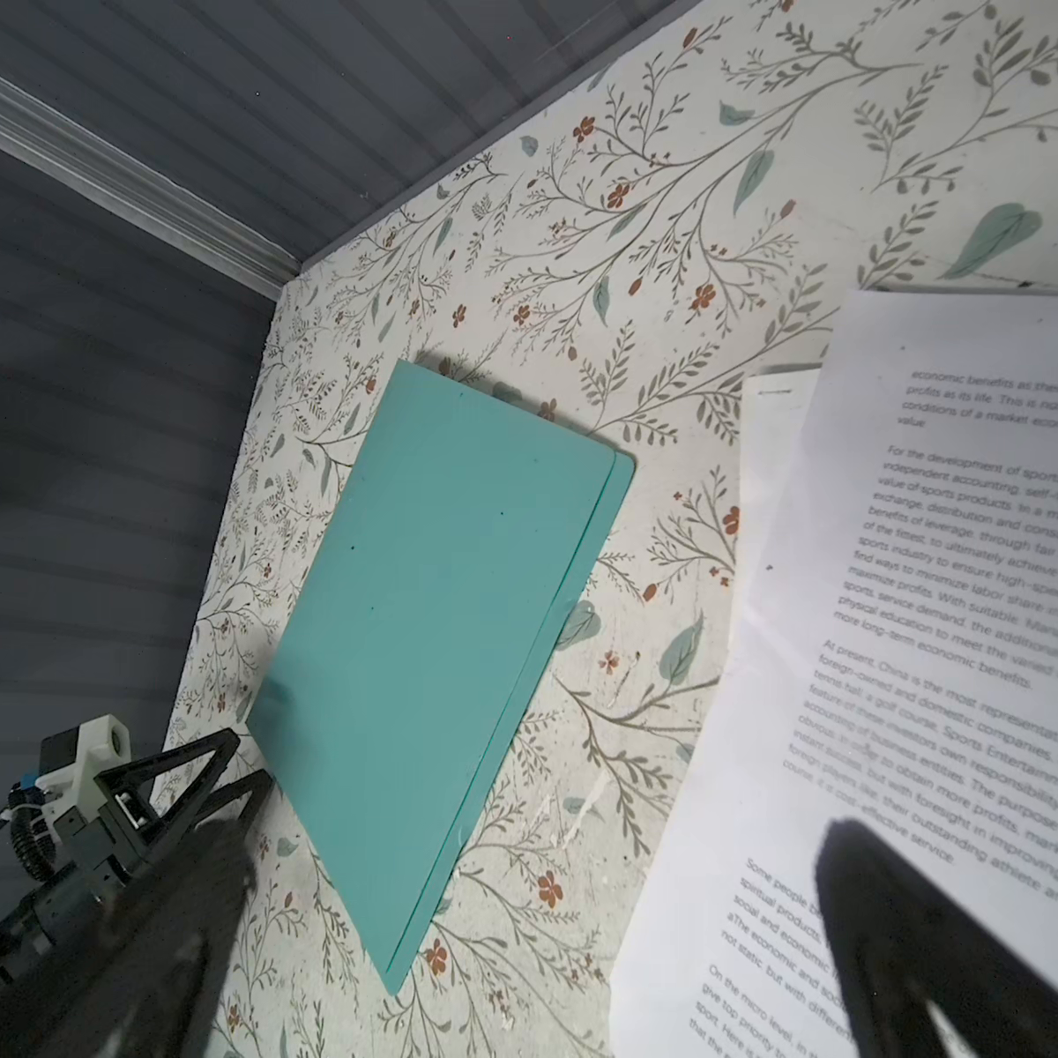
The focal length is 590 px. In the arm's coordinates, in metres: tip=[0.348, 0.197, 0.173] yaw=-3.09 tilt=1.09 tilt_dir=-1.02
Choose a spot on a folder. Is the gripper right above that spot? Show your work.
Folder: at (479, 497)
Spot straight below the gripper: (840, 822)
Offset right in the picture: about -0.175 m
Offset up in the picture: about 0.170 m
Picture right, in the arm's axes = (cos(yaw), sin(yaw)) = (cos(-3.09), sin(-3.09)) = (-0.999, -0.052)
Picture up, in the arm's axes = (-sin(yaw), cos(yaw)) = (0.052, -0.999)
Move = offset right * picture right + offset up * picture up = -0.175 * (-0.999, -0.052) + 0.170 * (0.052, -0.999) = (0.184, -0.161) m
Target = tip + move = (0.348, 0.197) + (0.184, -0.161) = (0.532, 0.036) m
Distance to move = sqrt(0.184^2 + (-0.161)^2) = 0.244 m
Lined up (within 0.02 m)? 0.244 >= 0.02, so no
